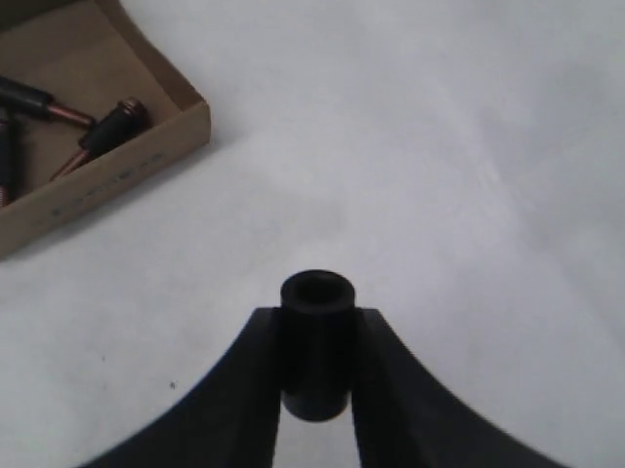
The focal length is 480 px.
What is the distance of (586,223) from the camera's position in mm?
379

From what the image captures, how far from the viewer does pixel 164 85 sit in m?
0.329

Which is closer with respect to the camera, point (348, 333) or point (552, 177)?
point (348, 333)

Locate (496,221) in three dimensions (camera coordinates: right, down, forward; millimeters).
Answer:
(137, 6, 362)

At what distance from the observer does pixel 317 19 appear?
1.273 feet

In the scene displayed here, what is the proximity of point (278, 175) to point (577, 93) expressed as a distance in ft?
0.912

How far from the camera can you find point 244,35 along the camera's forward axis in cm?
36.8

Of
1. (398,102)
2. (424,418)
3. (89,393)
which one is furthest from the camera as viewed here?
(398,102)

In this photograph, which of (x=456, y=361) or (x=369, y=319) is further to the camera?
(x=456, y=361)

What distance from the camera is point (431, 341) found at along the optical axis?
32.2 centimetres

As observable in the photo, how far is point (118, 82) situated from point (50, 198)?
105 mm

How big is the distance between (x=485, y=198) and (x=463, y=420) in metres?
0.318

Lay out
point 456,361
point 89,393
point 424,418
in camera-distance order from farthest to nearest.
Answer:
point 456,361, point 89,393, point 424,418

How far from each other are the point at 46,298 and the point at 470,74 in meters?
0.351

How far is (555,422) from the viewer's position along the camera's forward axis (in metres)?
0.322

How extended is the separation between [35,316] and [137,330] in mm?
55

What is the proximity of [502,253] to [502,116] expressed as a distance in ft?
0.384

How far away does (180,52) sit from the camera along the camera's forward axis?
0.350 meters

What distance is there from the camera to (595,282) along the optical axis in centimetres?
36.3

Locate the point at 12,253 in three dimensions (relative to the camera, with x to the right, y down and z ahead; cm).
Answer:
(-17.5, 2.4, 28.3)

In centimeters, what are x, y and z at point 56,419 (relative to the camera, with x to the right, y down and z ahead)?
(-13.8, 11.1, 26.1)

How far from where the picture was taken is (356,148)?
35.8 cm

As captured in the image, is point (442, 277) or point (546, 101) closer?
point (442, 277)
